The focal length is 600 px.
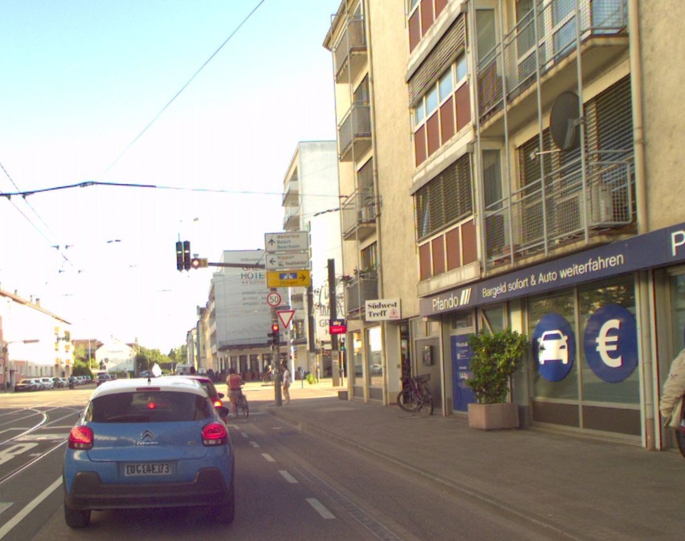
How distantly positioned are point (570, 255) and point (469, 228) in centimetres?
309

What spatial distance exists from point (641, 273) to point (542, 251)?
65.1 inches

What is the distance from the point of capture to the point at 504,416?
11971 millimetres

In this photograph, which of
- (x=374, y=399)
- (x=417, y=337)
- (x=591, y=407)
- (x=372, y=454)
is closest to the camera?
(x=372, y=454)

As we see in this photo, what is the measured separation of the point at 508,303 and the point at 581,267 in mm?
3083

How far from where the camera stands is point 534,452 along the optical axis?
357 inches

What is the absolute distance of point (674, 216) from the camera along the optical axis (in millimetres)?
9238

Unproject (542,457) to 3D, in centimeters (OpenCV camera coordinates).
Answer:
(261, 255, 867)

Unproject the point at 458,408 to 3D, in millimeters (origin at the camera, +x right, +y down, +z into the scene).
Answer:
(2655, 3326, 15033)

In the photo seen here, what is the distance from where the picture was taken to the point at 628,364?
9949 millimetres

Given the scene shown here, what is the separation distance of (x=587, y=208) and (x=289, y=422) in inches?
383

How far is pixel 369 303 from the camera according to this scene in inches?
731

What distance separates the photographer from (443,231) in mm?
14407

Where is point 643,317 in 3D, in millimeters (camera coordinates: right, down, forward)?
(3991, 735, 9462)

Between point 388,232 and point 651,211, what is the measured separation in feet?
34.0

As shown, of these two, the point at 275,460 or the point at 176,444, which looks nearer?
the point at 176,444

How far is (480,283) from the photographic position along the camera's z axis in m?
13.0

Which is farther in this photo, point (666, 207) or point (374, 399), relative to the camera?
point (374, 399)

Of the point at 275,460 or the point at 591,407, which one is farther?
the point at 591,407

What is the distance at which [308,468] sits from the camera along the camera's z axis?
9.17m

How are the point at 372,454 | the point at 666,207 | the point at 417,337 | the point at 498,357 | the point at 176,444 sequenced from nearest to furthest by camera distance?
1. the point at 176,444
2. the point at 666,207
3. the point at 372,454
4. the point at 498,357
5. the point at 417,337

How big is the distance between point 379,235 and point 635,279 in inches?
431

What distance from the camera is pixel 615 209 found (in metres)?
10.0
